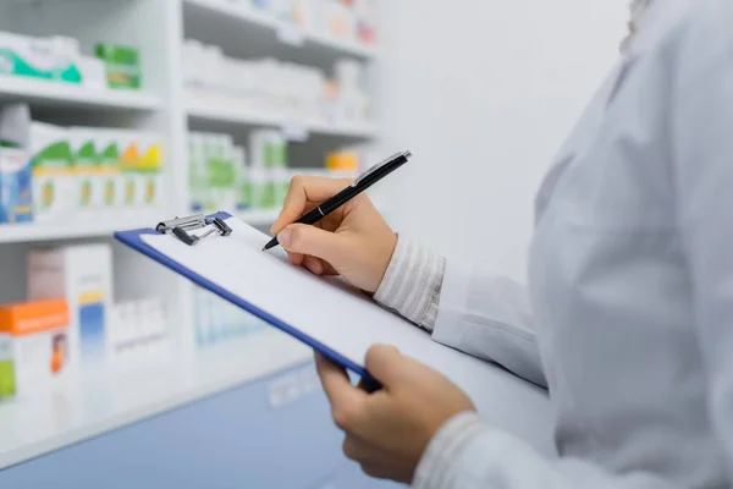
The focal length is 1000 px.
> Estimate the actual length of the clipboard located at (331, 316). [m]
0.324 m.
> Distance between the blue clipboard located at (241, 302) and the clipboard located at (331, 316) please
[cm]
6.7 cm.
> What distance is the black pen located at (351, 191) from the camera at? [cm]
77.3 cm.
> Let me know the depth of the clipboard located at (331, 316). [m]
0.685 m.
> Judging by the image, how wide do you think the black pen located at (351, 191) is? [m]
0.009 m.
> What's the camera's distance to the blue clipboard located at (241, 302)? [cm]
65.3 cm.
